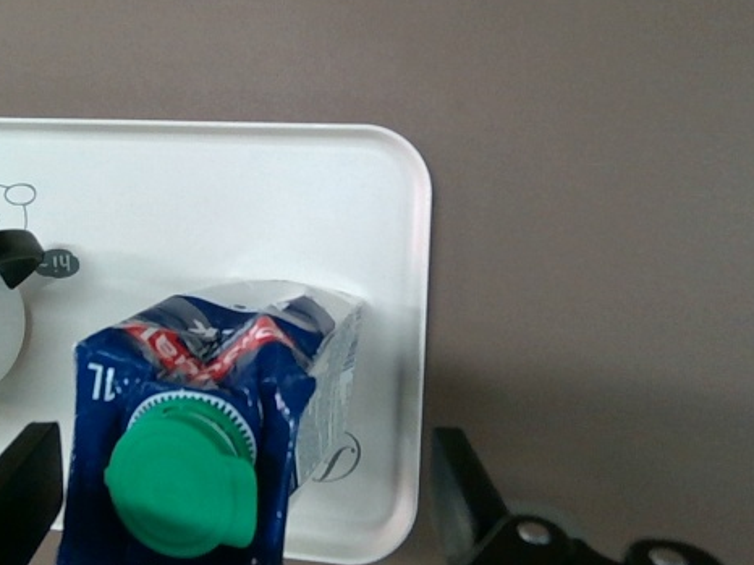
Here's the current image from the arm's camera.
> Depth estimate for the green cap, please.
(A) 132 millimeters
(B) 69 millimeters
A
> teleop here, will the green cap fit between the pads at 20 millimeters open?
(A) Yes
(B) No
B
